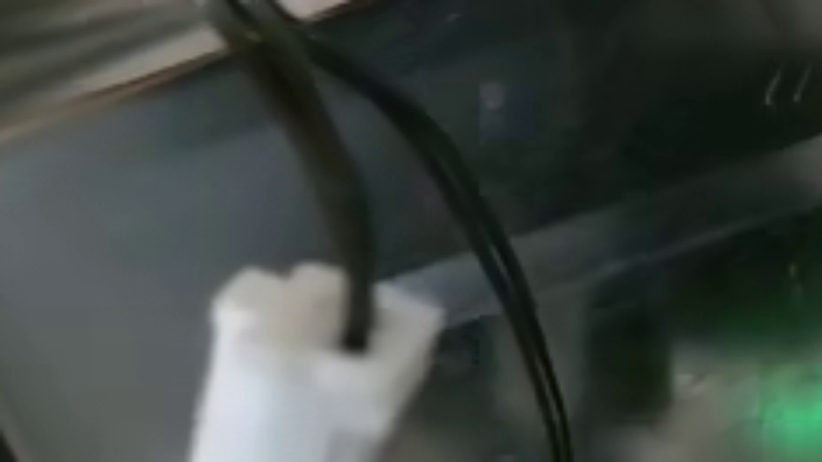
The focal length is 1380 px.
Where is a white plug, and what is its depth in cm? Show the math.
Location: (285, 446)
Edge pixels: (200, 408), (375, 459)
Apparent span = sqrt((375 - 200)^2 + (459 - 408)^2) = 182 px
Physical span ≈ 1.7 cm
Distance from the camera = focal length * physical span / apparent span = 1380 * 1.7 / 182 = 12.9 cm
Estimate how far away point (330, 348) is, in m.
0.123
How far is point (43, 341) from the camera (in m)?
0.123
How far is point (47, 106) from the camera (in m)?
0.116
